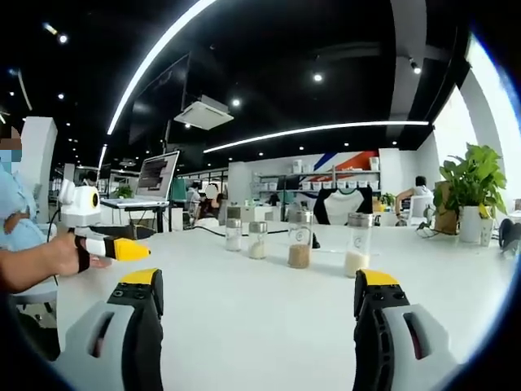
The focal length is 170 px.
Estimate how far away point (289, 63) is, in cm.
204.6
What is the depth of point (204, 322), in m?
0.15
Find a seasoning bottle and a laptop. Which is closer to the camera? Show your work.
Seasoning bottle: at (301, 219), depth ≈ 33.9 cm
Laptop: at (158, 169), depth ≈ 75.9 cm
Compare the depths: 33.9 < 75.9
Closer: seasoning bottle
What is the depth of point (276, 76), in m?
2.43
